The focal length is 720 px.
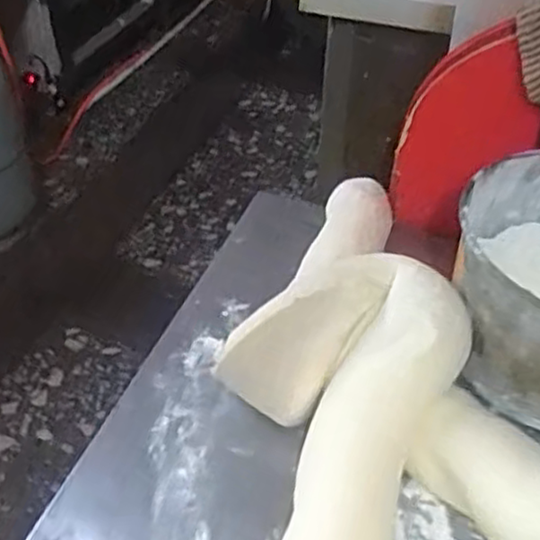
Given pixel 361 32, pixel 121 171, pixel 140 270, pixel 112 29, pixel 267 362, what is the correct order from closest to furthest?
pixel 267 362
pixel 361 32
pixel 140 270
pixel 121 171
pixel 112 29

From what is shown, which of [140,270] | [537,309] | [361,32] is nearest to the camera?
[537,309]

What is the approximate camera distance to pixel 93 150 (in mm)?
2361

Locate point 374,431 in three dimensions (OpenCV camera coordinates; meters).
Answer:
(0.076, 0.117, 0.536)

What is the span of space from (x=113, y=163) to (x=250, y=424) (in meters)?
1.884

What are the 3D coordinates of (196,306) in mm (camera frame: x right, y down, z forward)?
(-72, 35, 704)

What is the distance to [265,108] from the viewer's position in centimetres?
247.8

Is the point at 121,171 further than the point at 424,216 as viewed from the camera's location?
Yes

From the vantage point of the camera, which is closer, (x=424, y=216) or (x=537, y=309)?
(x=537, y=309)

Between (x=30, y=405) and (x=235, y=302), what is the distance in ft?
3.411

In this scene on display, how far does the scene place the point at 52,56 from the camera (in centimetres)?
237.5

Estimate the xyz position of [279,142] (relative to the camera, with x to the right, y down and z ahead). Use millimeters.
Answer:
(30, -422, 2329)

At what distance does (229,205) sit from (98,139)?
59.3cm

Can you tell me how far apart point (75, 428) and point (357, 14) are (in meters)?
1.019

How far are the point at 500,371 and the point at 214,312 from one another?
10.50 inches

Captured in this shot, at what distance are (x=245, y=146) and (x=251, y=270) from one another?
5.425ft

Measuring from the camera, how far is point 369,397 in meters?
0.549

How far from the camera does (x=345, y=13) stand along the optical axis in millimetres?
1211

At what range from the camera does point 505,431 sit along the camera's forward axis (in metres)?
0.549

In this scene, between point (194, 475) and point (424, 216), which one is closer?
point (194, 475)

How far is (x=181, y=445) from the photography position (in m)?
0.595

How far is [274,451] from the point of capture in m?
0.585

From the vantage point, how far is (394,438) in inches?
20.92
